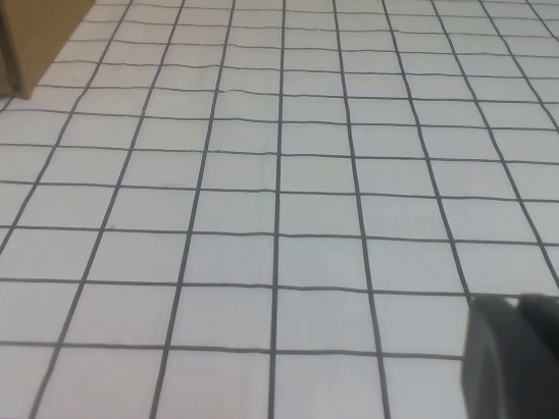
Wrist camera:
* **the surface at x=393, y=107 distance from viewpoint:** 424 mm
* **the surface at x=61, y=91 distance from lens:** 429 mm
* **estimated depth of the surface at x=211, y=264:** 300 mm
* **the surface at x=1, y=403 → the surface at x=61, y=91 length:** 251 mm
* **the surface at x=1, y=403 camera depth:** 238 mm
